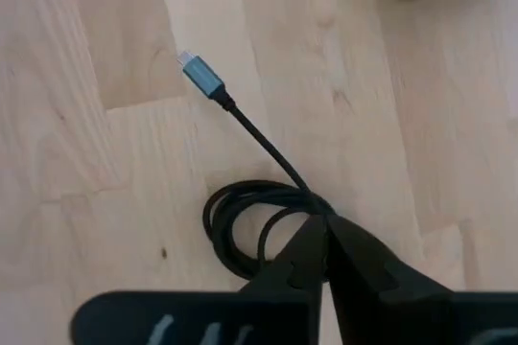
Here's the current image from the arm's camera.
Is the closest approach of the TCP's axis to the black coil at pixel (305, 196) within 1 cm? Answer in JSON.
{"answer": false}

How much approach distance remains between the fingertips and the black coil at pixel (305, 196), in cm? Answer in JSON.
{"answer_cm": 8.7}

